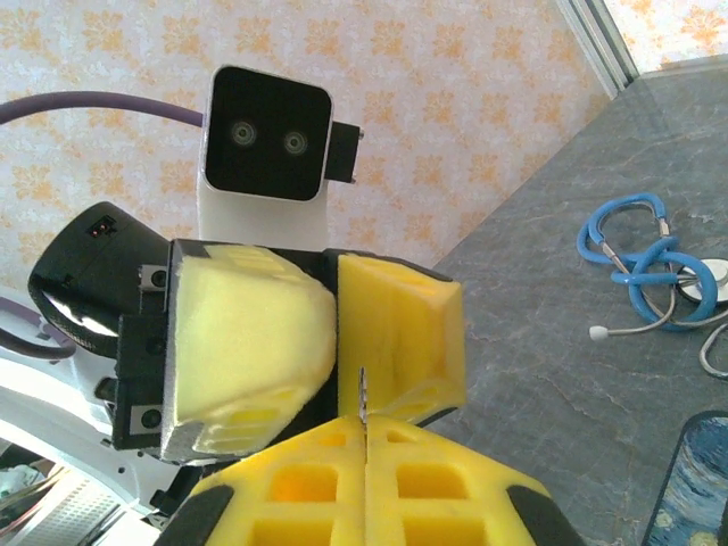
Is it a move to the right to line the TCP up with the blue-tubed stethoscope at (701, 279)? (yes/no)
Yes
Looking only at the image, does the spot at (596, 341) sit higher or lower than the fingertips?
Higher
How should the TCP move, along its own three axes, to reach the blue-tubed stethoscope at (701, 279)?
0.240 m right, 0.073 m down and 0.215 m forward
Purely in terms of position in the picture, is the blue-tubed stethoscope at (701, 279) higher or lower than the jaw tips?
Higher
